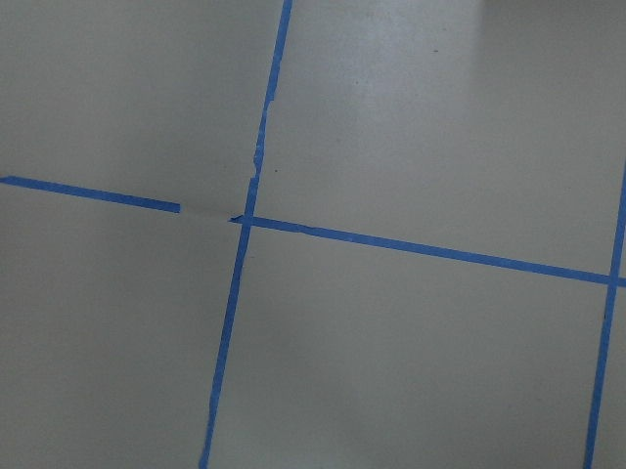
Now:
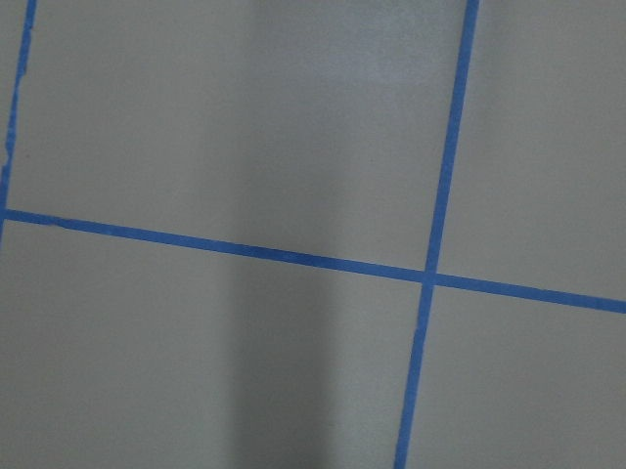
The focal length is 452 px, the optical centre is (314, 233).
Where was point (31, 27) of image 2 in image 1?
[280, 60]
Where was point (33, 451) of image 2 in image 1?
[273, 436]
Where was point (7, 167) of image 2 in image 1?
[254, 180]
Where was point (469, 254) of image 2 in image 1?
out of view
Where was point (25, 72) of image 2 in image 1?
[274, 98]
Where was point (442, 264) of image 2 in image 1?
[623, 269]
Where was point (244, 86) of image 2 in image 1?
[467, 122]
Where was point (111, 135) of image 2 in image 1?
[353, 156]
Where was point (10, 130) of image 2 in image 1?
[258, 147]
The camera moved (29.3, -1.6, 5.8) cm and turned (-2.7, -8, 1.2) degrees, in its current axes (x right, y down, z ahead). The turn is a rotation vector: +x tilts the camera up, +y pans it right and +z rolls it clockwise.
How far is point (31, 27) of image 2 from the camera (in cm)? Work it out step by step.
In image 1: (280, 60)
Lens distortion: small
Without the rotation = (280, 60) rotated by (2.7, 8, -1.2) degrees = (339, 35)
Disparity in x = 339 − 31 = 308 px
Pixels from centre = 339 − 314 = 25 px
Depth = (focal length × move right − pixels from centre × move ahead) / disparity = (452 × 29.3 − 25 × 5.8) / 308 = (13243.6 − 145) / 308 = 13098.6 / 308 = 42.5 cm
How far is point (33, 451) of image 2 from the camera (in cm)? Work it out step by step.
In image 1: (273, 436)
Lens distortion: small
Without the rotation = (273, 436) rotated by (2.7, 8, -1.2) degrees = (340, 411)
Disparity in x = 340 − 33 = 307 px
Pixels from centre = 340 − 314 = 26 px
Depth = (focal length × move right − pixels from centre × move ahead) / disparity = (452 × 29.3 − 26 × 5.8) / 307 = (13243.6 − 150.8) / 307 = 13092.8 / 307 = 42.6 cm
